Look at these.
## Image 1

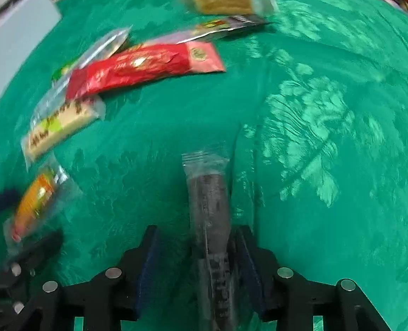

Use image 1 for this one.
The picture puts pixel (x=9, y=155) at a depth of 7.1 in.
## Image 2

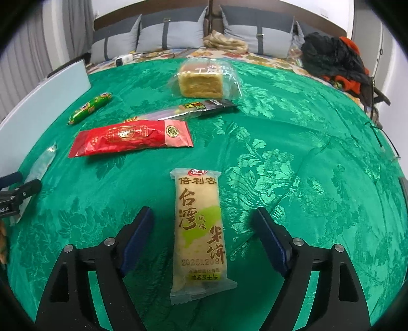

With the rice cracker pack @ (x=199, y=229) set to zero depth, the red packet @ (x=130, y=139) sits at 1.5 in.
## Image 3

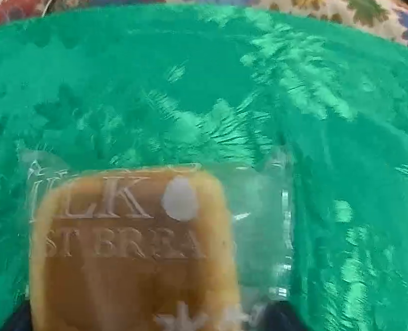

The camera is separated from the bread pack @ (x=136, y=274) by 3.4 in.
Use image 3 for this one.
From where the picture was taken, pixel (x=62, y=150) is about 7.0 in away.
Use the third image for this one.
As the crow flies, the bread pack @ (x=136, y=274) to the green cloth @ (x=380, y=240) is 5.5 in.
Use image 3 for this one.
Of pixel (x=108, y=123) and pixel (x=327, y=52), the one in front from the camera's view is pixel (x=108, y=123).
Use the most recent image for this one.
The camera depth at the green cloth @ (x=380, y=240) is 6.0 in.
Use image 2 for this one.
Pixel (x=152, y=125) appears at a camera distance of 5.9 in.
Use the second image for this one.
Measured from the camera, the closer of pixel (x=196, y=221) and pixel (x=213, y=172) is pixel (x=196, y=221).
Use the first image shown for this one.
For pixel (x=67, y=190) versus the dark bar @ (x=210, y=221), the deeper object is pixel (x=67, y=190).
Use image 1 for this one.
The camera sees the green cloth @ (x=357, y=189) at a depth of 5.1 in.
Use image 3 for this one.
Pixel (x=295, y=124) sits 7.7 in from the camera.
